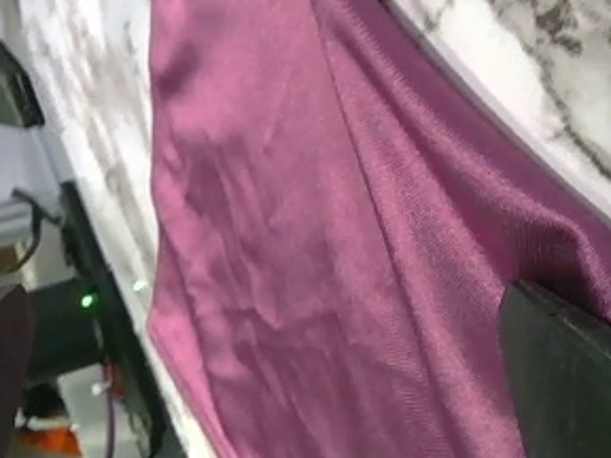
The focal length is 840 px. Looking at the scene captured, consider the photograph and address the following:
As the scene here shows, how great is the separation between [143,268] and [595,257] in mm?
348

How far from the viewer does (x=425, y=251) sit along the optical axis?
167 mm

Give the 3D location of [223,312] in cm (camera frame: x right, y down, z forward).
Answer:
(-3.1, 3.1, 31.7)

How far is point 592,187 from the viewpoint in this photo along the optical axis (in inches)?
5.10

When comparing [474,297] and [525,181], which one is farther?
[474,297]

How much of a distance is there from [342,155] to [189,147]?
0.106 metres

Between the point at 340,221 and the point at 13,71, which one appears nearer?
the point at 13,71

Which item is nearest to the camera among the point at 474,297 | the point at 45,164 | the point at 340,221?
the point at 474,297

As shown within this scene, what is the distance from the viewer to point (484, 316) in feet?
0.519

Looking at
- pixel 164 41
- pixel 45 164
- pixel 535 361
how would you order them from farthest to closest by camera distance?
pixel 45 164, pixel 164 41, pixel 535 361

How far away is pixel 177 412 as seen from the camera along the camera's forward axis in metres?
0.471

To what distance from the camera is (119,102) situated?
0.401 metres

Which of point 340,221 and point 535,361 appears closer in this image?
point 535,361

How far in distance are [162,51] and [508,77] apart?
16.9 cm

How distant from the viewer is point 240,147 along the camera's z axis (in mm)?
254

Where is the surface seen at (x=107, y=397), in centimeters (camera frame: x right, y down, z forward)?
(-16.1, 13.6, 68.2)

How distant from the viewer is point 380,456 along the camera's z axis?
0.222m

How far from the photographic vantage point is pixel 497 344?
0.158 m

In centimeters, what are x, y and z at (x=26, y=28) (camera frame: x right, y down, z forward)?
(-20.8, -14.9, 61.1)

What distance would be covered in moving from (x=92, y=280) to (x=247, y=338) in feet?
0.955

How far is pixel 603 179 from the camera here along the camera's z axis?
12.7 cm

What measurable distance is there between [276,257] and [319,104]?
0.212 feet
